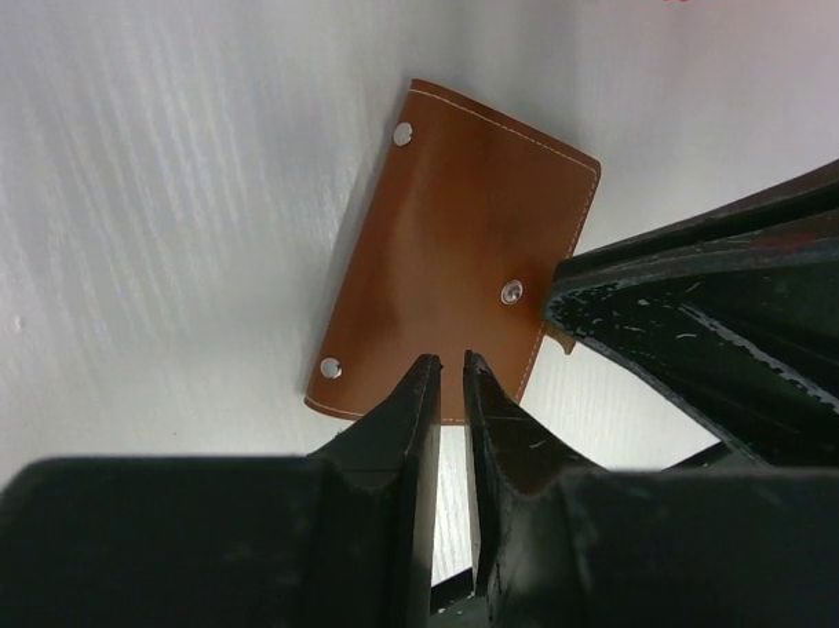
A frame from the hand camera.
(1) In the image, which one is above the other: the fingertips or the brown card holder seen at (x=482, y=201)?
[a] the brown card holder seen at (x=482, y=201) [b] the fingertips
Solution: a
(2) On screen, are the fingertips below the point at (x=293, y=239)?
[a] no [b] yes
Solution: b
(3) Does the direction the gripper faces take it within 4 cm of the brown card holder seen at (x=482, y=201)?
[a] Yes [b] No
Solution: a
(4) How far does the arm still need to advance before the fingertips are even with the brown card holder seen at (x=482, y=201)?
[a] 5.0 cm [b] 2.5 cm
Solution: a
